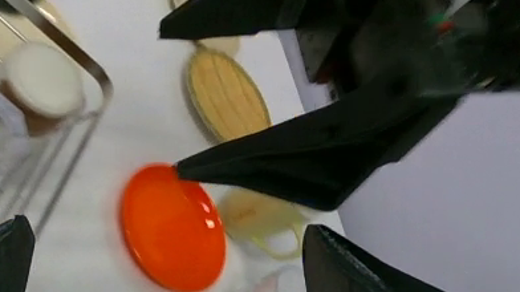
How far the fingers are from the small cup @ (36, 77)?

0.276 metres.

